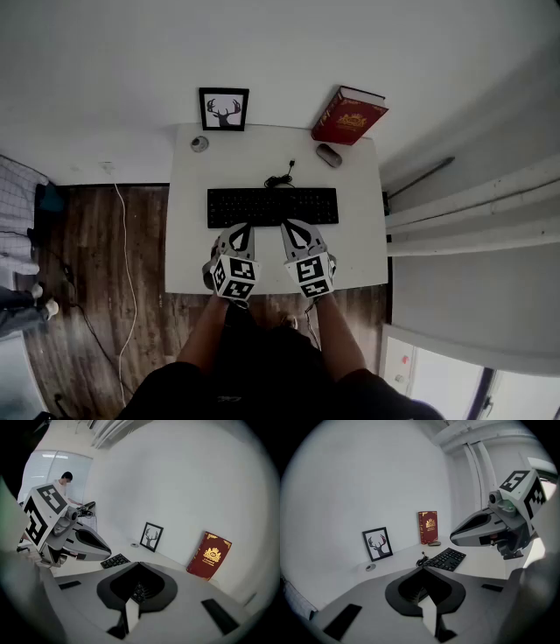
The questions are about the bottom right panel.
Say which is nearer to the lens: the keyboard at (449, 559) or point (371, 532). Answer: The keyboard at (449, 559) is nearer.
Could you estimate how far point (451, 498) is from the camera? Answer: Roughly 74.3cm from the viewpoint.
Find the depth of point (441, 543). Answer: 54.2cm.
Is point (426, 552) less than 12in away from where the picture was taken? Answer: No.
